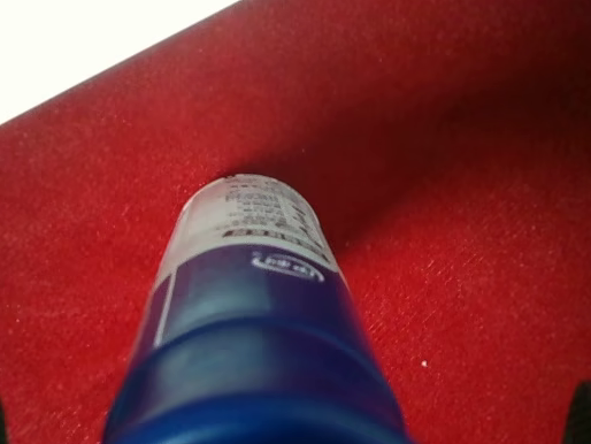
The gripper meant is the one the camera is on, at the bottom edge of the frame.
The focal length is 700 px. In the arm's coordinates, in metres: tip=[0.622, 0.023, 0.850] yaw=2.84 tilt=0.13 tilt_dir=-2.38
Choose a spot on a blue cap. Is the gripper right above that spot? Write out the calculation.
Blue cap: at (262, 442)
Going straight down, the gripper lands at: (254, 245)
Error right in the image ~ -0.007 m
Error up in the image ~ 0.026 m (as if seen from straight overhead; perspective puts the point's pixel below the landing spot)
Image right, in the arm's axes = (cos(yaw), sin(yaw)) = (cos(2.84), sin(2.84)) = (-0.955, 0.297)
Image up, in the arm's axes = (-sin(yaw), cos(yaw)) = (-0.297, -0.955)
Move = error right * image right + error up * image up = -0.007 * (-0.955, 0.297) + 0.026 * (-0.297, -0.955) = (-0.001, -0.027) m
Goal = tip + move = (0.622, 0.023) + (-0.001, -0.027) = (0.621, -0.004) m
Distance to move = sqrt((-0.001)**2 + (-0.027)**2) = 0.027 m
Lined up (within 0.02 m)? 0.027 >= 0.02, so no
